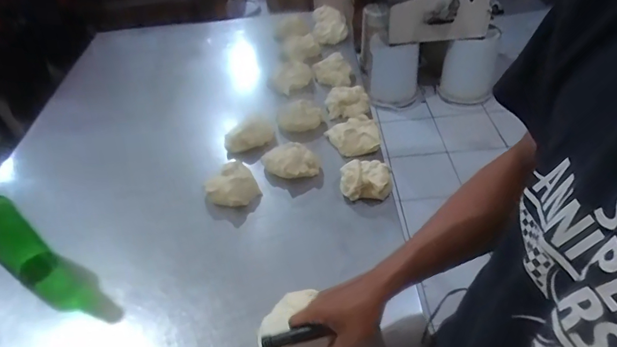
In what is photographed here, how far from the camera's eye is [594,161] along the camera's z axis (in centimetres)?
25.6

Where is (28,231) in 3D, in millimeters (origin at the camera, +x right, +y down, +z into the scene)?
(-502, 103, 744)

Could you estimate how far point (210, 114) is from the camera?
136.5cm

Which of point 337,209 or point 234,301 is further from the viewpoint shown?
point 337,209

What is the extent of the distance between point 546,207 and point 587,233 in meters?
0.043

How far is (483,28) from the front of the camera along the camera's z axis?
7.109 feet

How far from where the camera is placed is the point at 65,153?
1174 mm

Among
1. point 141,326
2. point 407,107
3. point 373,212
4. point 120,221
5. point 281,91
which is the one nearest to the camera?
point 141,326

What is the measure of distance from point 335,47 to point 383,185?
2.010 feet

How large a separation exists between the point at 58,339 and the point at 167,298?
18.9cm

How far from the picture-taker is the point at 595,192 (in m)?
0.254

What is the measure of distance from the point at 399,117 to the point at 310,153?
1.636 meters

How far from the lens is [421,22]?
2225 millimetres

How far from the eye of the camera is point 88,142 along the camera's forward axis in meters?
1.169

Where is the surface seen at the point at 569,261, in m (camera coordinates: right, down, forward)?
(0.174, 0.059, 0.277)

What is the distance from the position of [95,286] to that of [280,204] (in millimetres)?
364

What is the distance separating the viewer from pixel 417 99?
249.8 centimetres

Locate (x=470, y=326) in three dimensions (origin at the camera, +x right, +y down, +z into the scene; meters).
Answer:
(0.151, 0.142, 0.386)

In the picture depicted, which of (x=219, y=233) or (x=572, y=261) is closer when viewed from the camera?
(x=572, y=261)

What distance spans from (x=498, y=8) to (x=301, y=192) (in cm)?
189.8

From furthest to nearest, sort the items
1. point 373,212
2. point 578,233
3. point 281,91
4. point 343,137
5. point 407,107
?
1. point 407,107
2. point 281,91
3. point 343,137
4. point 373,212
5. point 578,233

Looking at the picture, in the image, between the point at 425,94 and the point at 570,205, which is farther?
the point at 425,94

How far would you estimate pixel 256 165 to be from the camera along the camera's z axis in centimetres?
90.5
